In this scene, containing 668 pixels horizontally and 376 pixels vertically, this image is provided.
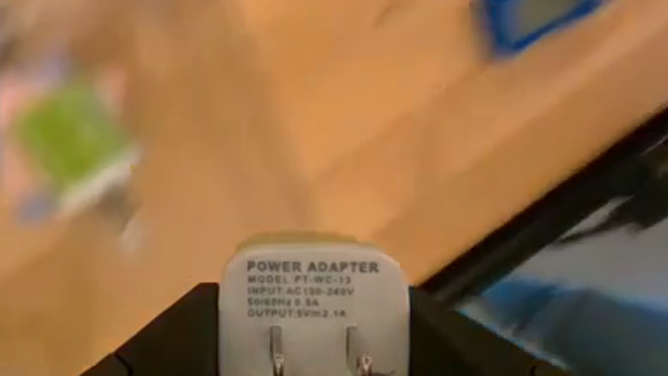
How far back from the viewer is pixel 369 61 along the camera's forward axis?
0.29m

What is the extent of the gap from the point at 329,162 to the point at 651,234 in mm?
213

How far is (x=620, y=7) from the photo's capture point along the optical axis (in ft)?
1.13

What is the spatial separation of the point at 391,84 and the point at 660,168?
16.9cm

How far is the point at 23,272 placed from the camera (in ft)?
0.81

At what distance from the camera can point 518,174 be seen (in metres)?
0.35

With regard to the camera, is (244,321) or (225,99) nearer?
(244,321)

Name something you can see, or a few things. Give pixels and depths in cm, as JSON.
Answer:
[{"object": "white power adapter", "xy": [314, 340], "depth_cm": 9.3}]

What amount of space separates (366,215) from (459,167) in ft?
0.20

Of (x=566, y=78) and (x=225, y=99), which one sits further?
(x=566, y=78)

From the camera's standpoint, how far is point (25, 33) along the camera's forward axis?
0.740 feet

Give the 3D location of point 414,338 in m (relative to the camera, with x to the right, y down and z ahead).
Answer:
(0.012, 0.024, 0.092)

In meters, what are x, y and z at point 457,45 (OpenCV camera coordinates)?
(0.063, -0.074, 0.310)

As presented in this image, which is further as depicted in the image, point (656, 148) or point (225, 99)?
point (656, 148)

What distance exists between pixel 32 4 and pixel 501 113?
247 mm

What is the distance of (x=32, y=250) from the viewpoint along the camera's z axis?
247mm

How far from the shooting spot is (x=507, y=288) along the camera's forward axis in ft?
1.18

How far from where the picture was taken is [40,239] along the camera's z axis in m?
0.25
